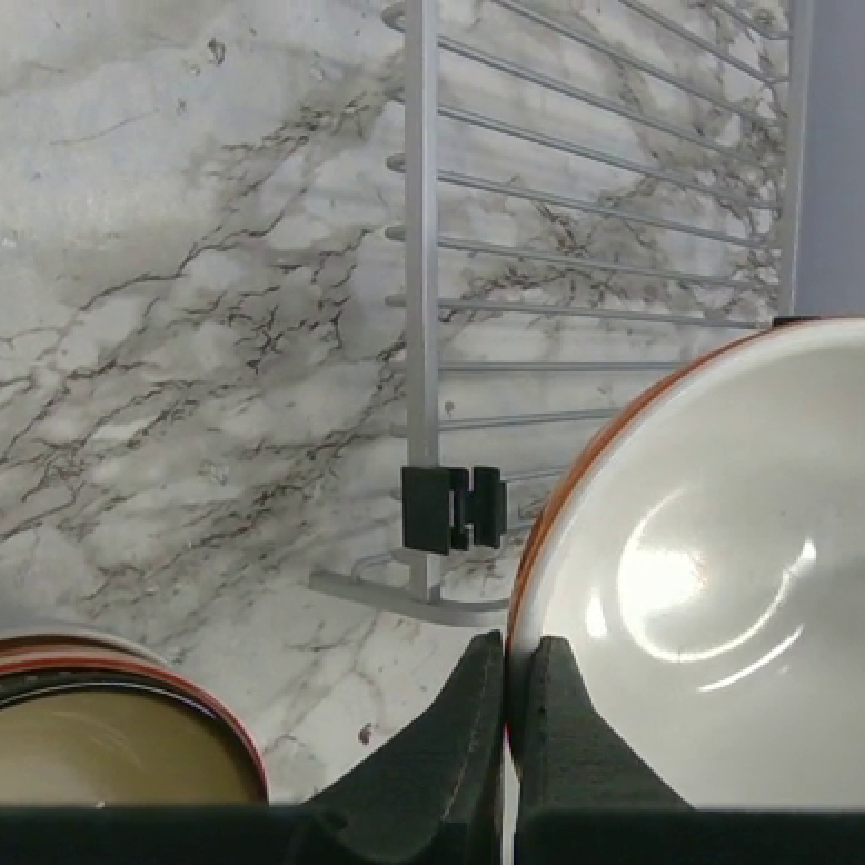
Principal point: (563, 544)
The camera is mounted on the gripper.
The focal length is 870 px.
Locate the black clip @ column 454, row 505 in 3D relative to the camera. Output x, y, z in mm, where the axes are x right, y down, z forward. Answer: -38, -14, 308
